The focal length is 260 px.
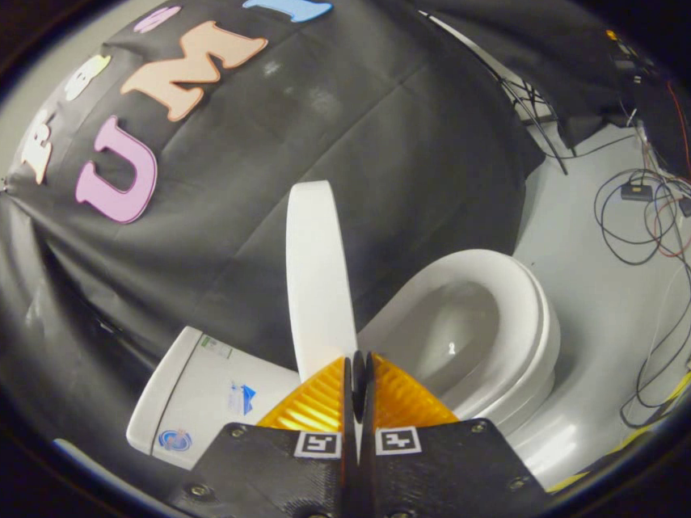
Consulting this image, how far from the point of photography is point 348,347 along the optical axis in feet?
0.451

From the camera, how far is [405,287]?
482 millimetres

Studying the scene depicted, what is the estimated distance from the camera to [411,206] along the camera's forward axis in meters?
0.687

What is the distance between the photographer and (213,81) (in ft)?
1.628

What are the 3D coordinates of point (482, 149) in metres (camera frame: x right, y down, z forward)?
(0.409, -0.379, 0.657)

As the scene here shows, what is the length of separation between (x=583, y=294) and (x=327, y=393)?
76.9 centimetres

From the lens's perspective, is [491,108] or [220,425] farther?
[491,108]

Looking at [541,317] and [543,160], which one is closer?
[541,317]

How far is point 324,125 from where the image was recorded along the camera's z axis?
60.0 cm

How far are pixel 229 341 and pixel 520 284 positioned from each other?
2.760 feet

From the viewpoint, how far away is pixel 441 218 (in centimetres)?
70.9

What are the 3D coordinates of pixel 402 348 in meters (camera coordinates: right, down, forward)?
(0.102, 0.188, 0.450)

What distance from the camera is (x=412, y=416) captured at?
8.2 centimetres

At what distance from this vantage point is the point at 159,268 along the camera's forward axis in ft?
2.174

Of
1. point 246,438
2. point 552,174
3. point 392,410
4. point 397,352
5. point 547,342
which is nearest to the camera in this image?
point 246,438

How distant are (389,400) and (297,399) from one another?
39mm

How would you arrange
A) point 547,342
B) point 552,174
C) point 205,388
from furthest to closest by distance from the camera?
point 552,174 → point 205,388 → point 547,342

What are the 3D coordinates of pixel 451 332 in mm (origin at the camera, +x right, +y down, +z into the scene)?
(180, 145, 412)

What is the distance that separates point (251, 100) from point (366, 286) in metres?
0.682

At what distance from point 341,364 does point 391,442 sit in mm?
67

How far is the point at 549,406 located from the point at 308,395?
69.0 centimetres

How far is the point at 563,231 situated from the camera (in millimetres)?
653
